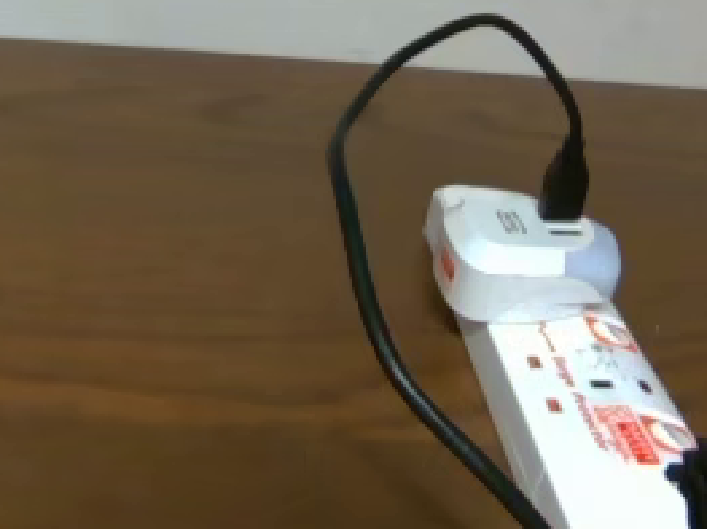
What distance separates pixel [313, 422] from the camera?
33.0 cm

what is distance of pixel [323, 25] to the camera
61.0 cm

What's the camera depth reading for pixel [442, 358]?
37.0 cm

Based on this photo, what's the distance between pixel [385, 124] and pixel [313, 422]?
25.1 cm

Which is closest to the camera between pixel [611, 194] and pixel [275, 68]?
pixel [611, 194]

